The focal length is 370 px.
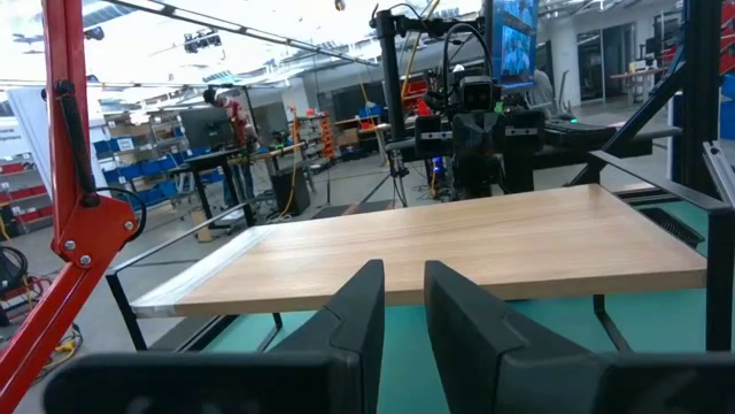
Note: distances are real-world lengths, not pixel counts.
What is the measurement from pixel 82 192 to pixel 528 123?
0.513 m

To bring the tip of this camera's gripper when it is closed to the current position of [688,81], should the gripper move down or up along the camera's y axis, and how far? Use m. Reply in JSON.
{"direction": "up", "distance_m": 0.225}

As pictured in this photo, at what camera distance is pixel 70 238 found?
9.99 inches

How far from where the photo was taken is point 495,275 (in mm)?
284

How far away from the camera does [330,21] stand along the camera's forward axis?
13.900 ft

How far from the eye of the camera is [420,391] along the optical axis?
1.057ft

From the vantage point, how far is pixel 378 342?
0.079 m

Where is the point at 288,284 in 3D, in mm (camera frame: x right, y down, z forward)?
(-73, 66, 329)

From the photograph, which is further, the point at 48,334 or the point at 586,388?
the point at 48,334

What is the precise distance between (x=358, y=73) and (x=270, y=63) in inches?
41.60

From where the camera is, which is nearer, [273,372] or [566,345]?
[273,372]

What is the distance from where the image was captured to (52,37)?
25.0 centimetres

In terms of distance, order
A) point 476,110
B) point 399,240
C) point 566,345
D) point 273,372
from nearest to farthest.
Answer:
point 273,372 < point 566,345 < point 399,240 < point 476,110

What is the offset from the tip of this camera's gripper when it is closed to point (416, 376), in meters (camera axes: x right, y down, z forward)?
(0.032, 0.133, 0.230)

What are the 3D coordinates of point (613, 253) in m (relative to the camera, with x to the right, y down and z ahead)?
(0.180, 0.032, 0.272)

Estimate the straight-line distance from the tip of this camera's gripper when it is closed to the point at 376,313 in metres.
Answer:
0.037

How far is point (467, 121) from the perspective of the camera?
1.703 feet

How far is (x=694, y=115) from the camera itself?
59.0 cm

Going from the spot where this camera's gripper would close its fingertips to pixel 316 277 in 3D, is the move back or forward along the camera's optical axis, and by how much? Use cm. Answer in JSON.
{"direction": "forward", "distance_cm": 22.5}

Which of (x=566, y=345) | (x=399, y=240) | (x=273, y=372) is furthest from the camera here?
(x=399, y=240)

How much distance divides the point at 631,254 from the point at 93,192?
38.8 cm

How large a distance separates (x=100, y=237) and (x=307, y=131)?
13.911 feet

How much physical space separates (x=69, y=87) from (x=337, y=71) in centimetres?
441.9

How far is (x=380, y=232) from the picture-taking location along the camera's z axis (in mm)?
432

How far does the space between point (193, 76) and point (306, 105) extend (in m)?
1.339

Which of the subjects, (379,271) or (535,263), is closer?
(379,271)

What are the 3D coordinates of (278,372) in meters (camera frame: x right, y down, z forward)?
(-0.009, 0.015, 0.035)
